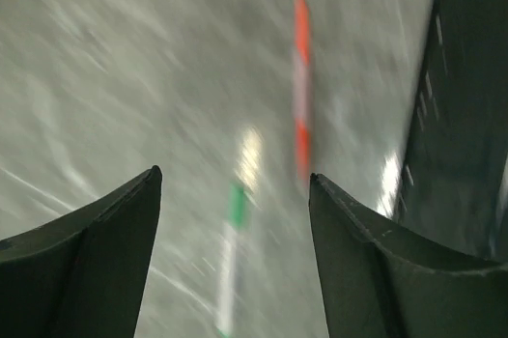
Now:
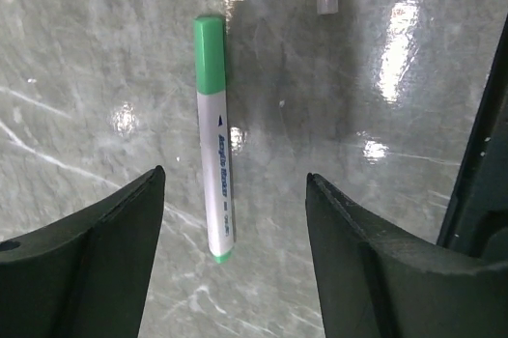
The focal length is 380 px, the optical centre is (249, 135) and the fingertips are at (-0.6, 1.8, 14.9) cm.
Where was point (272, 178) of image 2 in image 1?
[268, 286]
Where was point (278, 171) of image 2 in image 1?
[272, 282]
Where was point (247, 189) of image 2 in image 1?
[250, 292]
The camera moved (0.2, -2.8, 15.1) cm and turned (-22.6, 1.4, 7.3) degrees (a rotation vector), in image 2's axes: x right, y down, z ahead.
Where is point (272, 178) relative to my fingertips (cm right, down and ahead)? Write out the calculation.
Same point in image 1: (268, 286)
Lens distortion: small
Corrected for the turn = (268, 286) rotated by (22.6, -1.4, -7.3) degrees = (266, 126)
Disparity in y = 126 - 178 = -52 px
Pixels from centre = 126 - 135 = -9 px
Depth = (focal length · move down - pixels from centre · move ahead) / disparity = (380 · (-2.8) - (-9) · 15.1) / (-52) = (-1064 - (-135.9)) / (-52) = -928.1 / (-52) = 17.8 cm
Right of the camera = (x - centre x) · depth / focal length = (272 - 249) · 17.8 / 380 = 1.1 cm
Down from the camera = (y - centre y) · depth / focal length = (178 - 135) · 17.8 / 380 = 2.0 cm
Offset = (right, down, depth) - fingertips = (1.1, 2.0, 17.8) - (-0.6, 1.8, 14.9) = (1.7, 0.2, 2.9) cm
Between the fingers? no
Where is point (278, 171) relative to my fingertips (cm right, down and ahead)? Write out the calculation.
Same point in image 1: (272, 282)
Lens distortion: small
Corrected for the turn = (272, 282) rotated by (22.6, -1.4, -7.3) degrees = (269, 122)
Disparity in y = 122 - 171 = -49 px
Pixels from centre = 122 - 135 = -13 px
Depth = (focal length · move down - pixels from centre · move ahead) / disparity = (380 · (-2.8) - (-13) · 15.1) / (-49) = (-1064 - (-196.3)) / (-49) = -867.7 / (-49) = 17.7 cm
Right of the camera = (x - centre x) · depth / focal length = (278 - 249) · 17.7 / 380 = 1.4 cm
Down from the camera = (y - centre y) · depth / focal length = (171 - 135) · 17.7 / 380 = 1.7 cm
Offset = (right, down, depth) - fingertips = (1.4, 1.7, 17.7) - (-0.6, 1.8, 14.9) = (2.0, -0.1, 2.8) cm
Between the fingers? no
